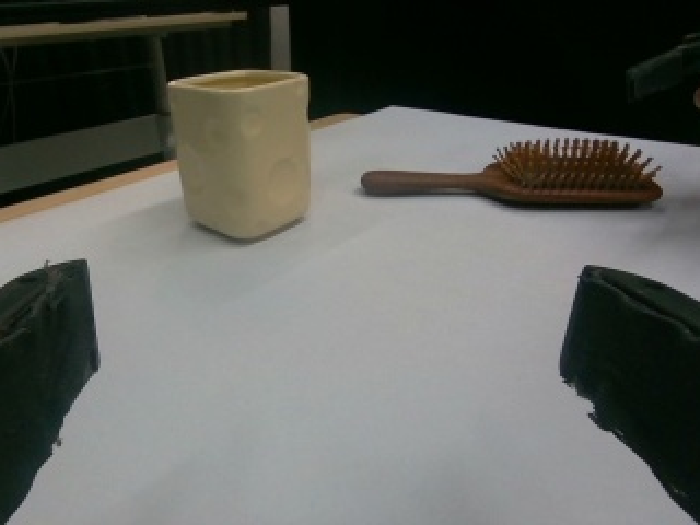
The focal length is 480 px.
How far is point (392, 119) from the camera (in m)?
0.676
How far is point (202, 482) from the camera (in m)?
0.181
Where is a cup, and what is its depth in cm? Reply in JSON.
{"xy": [241, 147], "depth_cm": 31.5}
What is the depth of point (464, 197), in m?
0.417
